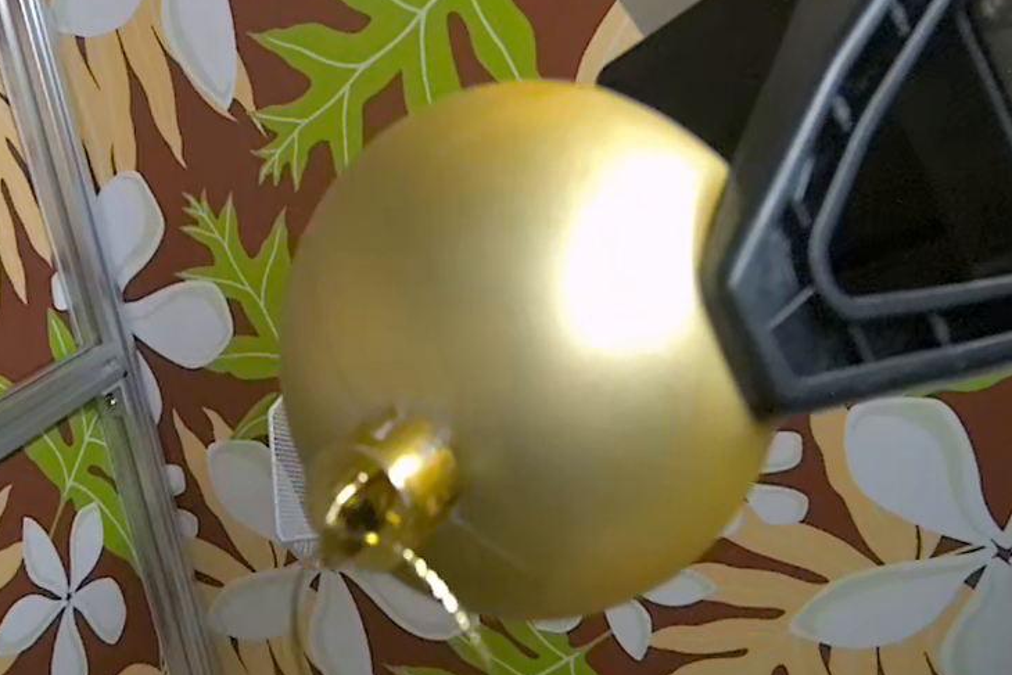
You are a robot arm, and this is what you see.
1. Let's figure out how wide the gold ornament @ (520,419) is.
approx. 42 millimeters
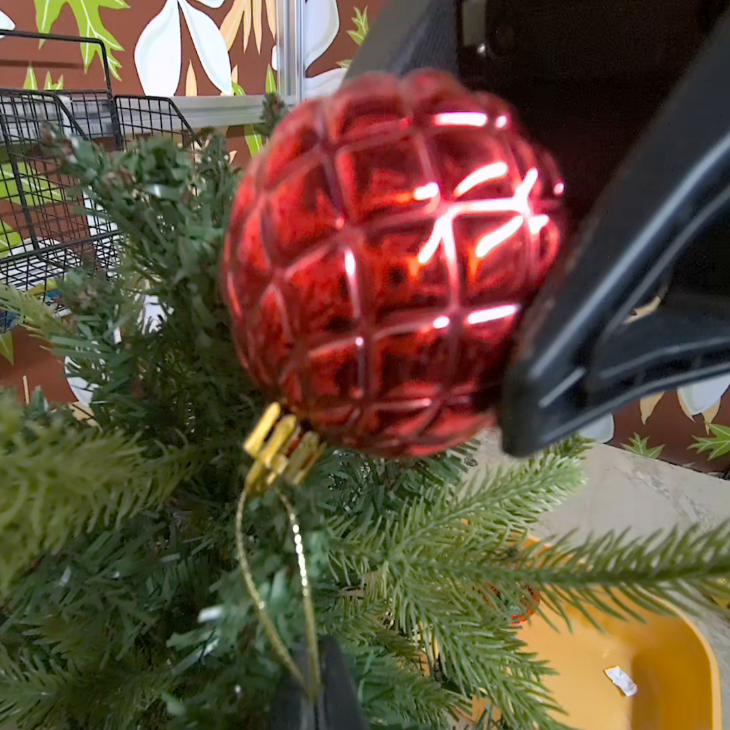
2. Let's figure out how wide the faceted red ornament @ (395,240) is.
approx. 41 millimeters
